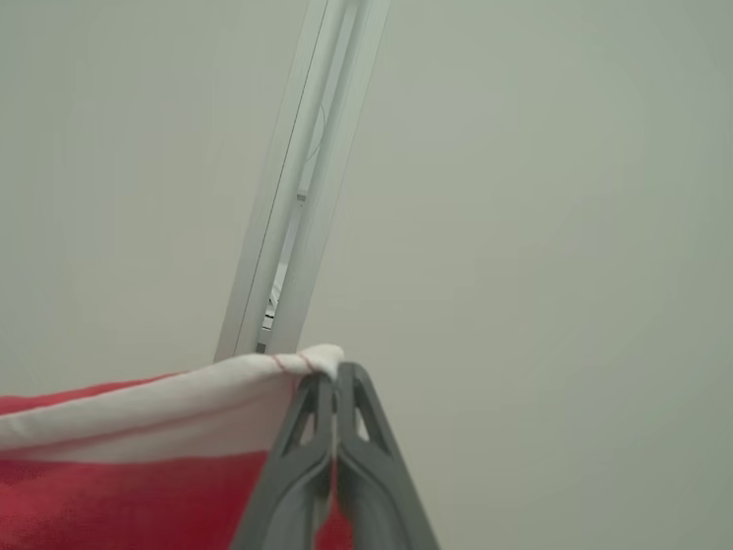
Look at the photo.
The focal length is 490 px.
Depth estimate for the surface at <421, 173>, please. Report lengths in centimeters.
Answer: Around 47.7 cm.
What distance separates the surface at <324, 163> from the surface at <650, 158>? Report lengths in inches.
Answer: I get 11.4 in.
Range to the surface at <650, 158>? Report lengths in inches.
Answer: The camera is 17.8 in from the surface at <650, 158>.
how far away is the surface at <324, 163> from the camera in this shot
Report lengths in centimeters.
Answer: Approximately 48.5 cm.
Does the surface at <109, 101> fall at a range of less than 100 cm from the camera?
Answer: yep
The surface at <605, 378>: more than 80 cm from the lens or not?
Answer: nope
